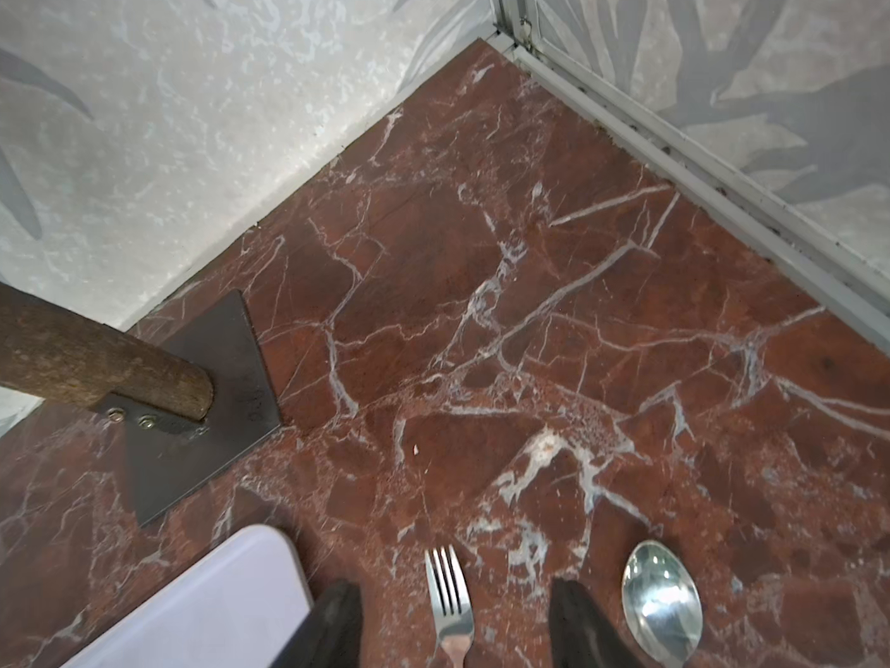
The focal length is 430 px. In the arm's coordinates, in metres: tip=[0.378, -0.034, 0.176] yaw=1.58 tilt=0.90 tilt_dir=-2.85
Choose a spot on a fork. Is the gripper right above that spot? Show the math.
Fork: at (447, 585)
Where the gripper would land: (557, 560)
Gap right in the image ≈ -0.066 m
Gap up in the image ≈ -0.013 m
Image right, in the arm's axes = (cos(yaw), sin(yaw)) = (cos(1.58), sin(1.58)) = (-0.009, 1.000)
Image up, in the arm's axes = (-sin(yaw), cos(yaw)) = (-1.000, -0.009)
Move = gap right × image right + gap up × image up = -0.066 × (-0.009, 1.000) + (-0.013) × (-1.000, -0.009) = (0.014, -0.066) m
Goal = tip + move = (0.378, -0.034) + (0.014, -0.066) = (0.392, -0.100) m
Distance to move = √(0.014² + (-0.066)²) = 0.067 m
Lined up (within 0.02 m)? 0.067 ≥ 0.02, so no
